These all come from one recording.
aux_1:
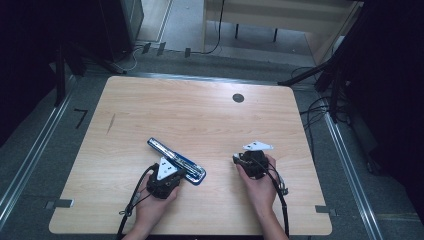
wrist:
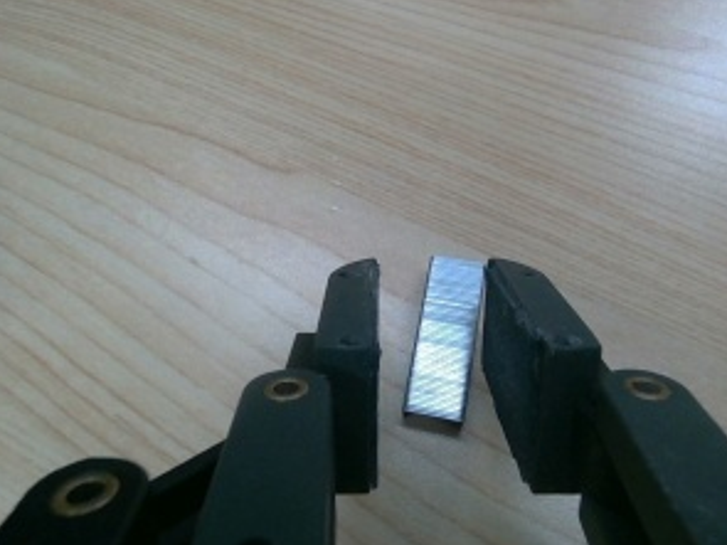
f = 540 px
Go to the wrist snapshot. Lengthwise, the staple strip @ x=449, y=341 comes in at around three centimetres.
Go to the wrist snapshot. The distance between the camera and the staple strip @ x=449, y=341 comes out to eleven centimetres.
